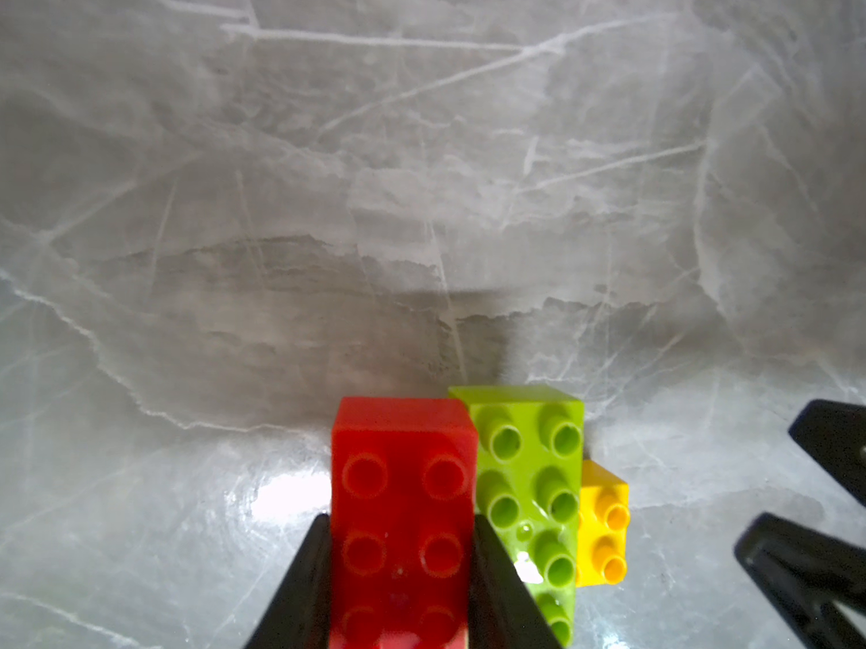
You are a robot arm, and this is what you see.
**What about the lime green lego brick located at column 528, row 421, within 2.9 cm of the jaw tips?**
no

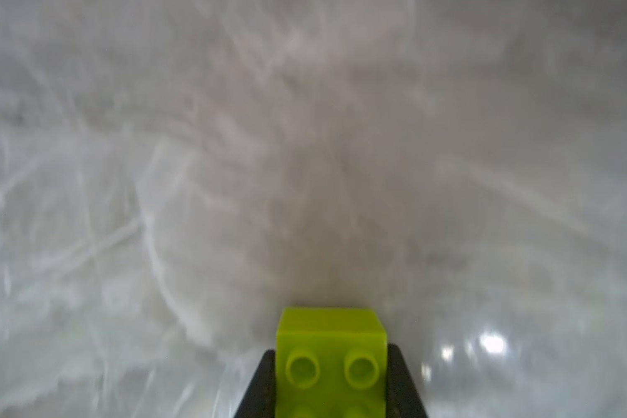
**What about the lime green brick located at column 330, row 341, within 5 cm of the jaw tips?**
yes

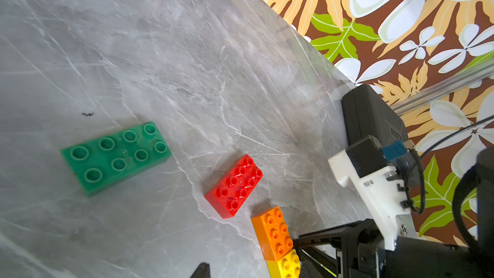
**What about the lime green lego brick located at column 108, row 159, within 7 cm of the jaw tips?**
no

